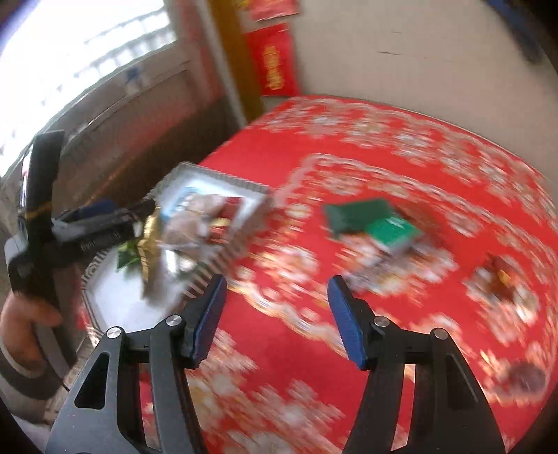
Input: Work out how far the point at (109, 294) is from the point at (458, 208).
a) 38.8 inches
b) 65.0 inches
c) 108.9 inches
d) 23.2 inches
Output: d) 23.2 inches
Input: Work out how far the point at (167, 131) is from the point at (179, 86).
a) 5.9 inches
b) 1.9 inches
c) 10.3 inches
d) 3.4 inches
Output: a) 5.9 inches
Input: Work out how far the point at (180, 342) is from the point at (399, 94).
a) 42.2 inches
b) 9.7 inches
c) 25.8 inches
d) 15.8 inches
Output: c) 25.8 inches
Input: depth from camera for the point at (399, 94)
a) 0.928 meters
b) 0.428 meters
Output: b) 0.428 meters
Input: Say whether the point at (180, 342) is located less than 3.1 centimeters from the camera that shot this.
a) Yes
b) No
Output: b) No
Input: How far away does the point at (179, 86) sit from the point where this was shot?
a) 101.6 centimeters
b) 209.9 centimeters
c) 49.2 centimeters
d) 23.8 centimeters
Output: c) 49.2 centimeters
